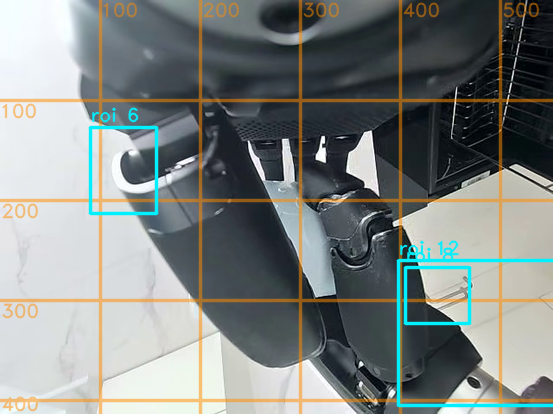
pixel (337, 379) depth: 166 millimetres
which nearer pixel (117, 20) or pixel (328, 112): pixel (117, 20)
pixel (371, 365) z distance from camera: 143 millimetres
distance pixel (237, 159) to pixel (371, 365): 140 millimetres
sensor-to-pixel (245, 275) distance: 69 millimetres
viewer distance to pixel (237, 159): 61 millimetres
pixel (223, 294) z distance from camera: 70 millimetres
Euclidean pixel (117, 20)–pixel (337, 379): 195 millimetres
